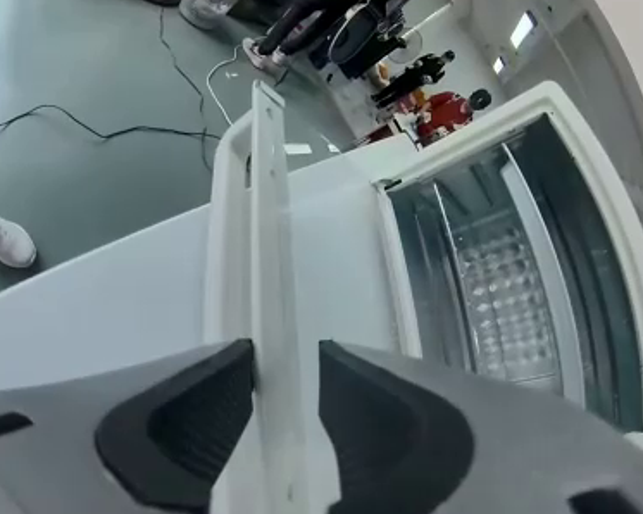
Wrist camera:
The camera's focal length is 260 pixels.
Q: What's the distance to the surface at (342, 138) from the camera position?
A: Somewhere near 2296 mm.
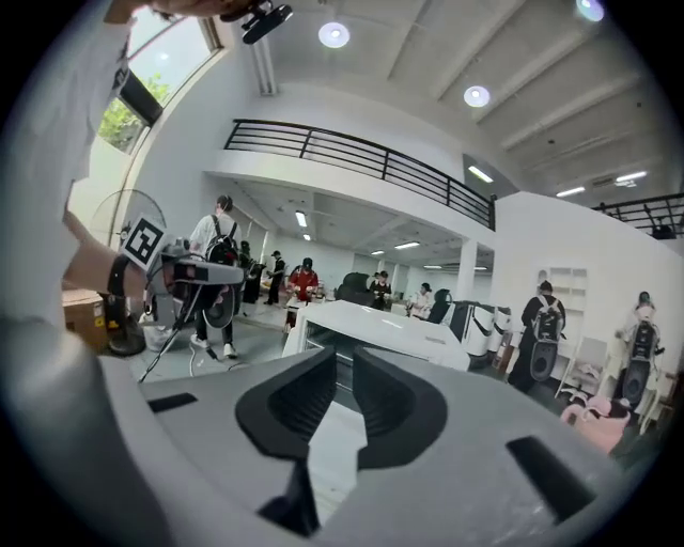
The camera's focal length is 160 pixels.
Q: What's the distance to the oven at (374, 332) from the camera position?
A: Somewhere near 347 mm.
